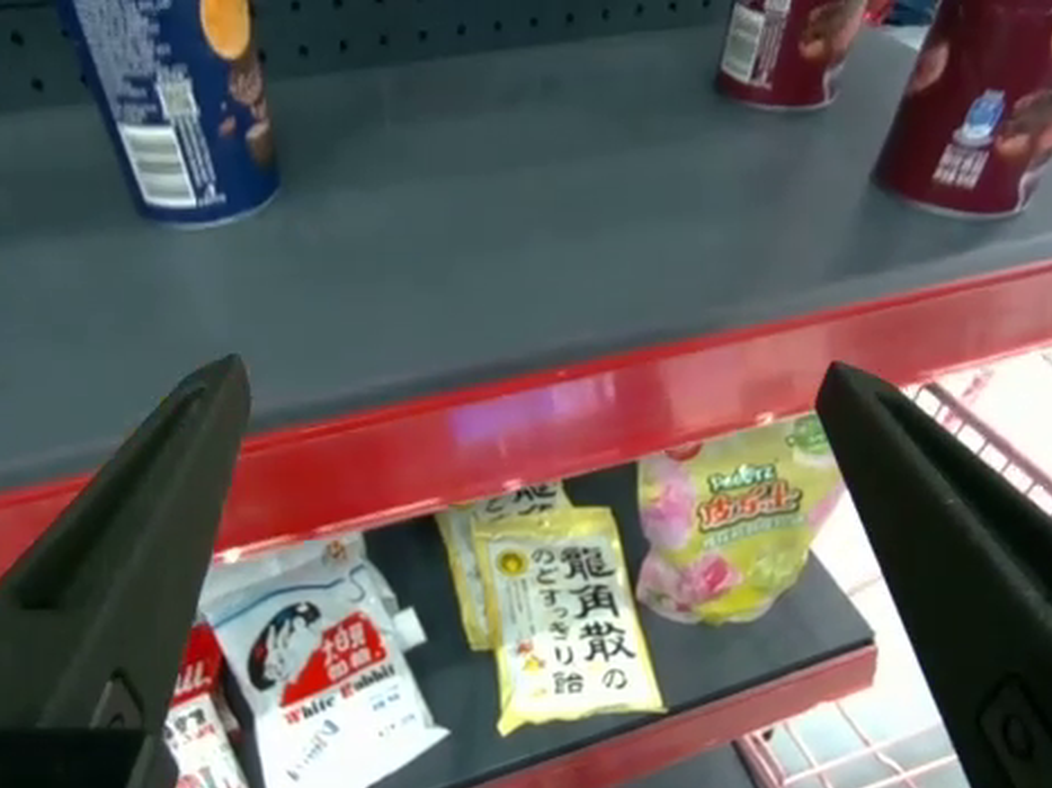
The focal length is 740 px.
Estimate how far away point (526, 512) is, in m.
0.687
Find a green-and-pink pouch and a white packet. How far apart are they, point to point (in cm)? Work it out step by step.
Green-and-pink pouch: at (733, 525), depth ≈ 57.8 cm
White packet: at (316, 665), depth ≈ 57.1 cm
Difference across the image ≈ 34.0 cm
Depth difference = 57.8 - 57.1 = 0.7 cm
Straight-line distance = √(difference across the image² + depth difference²) = √(34.0² + 0.7²) = 34.0 cm
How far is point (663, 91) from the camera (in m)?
0.423
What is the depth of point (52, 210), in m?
0.343
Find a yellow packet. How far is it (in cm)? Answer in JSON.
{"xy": [557, 613], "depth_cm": 61.6}
